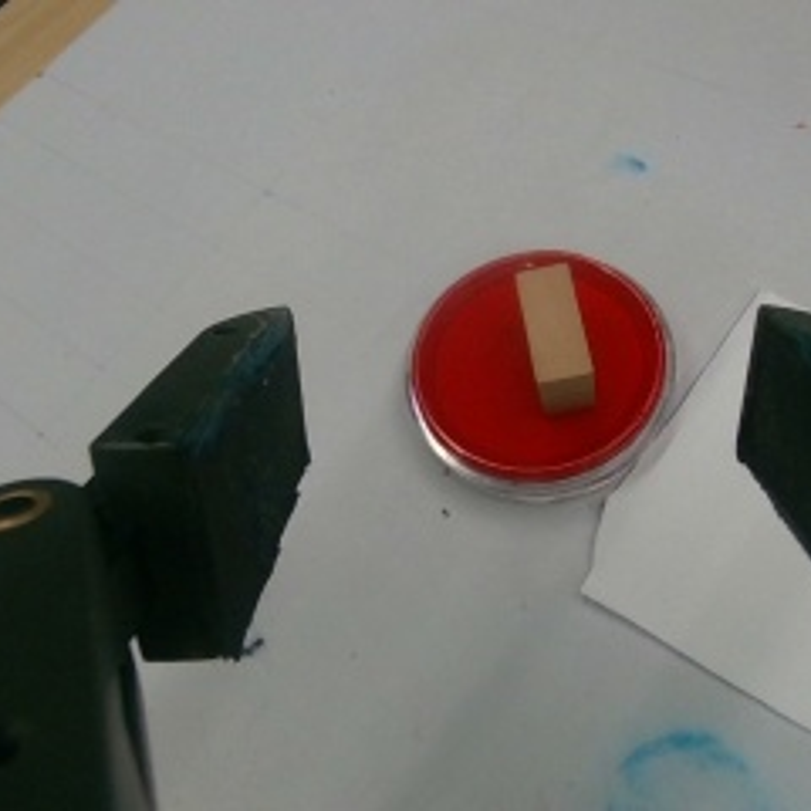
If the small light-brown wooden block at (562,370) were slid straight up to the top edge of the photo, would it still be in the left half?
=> No.
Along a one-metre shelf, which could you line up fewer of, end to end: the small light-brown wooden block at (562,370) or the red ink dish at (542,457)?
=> The red ink dish.
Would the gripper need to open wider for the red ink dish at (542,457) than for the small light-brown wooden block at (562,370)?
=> Yes.
